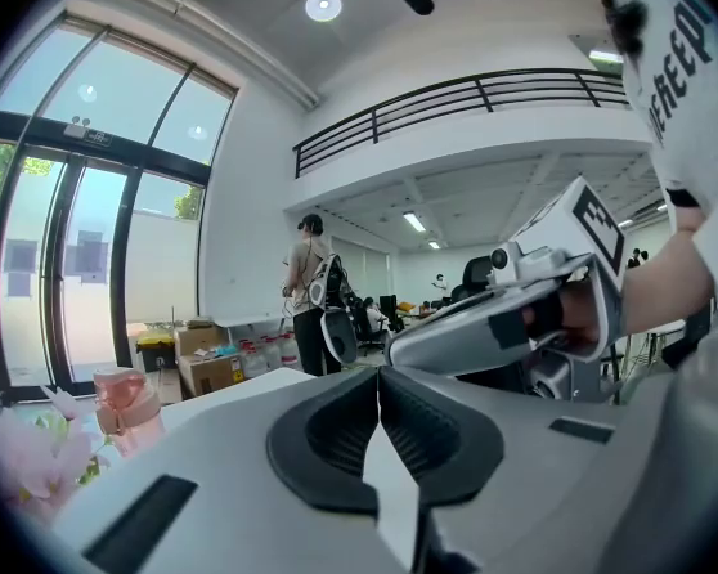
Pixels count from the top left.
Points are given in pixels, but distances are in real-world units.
| line length the spot at (x=371, y=103) to the spot at (x=508, y=158) | 2.15 meters |
| farther from camera (the spot at (x=331, y=125) vs the spot at (x=508, y=158)) | the spot at (x=331, y=125) |
| camera depth of the spot at (x=457, y=214) | 3.68 meters |
| range the spot at (x=331, y=125) to the spot at (x=413, y=197) | 1.76 meters |
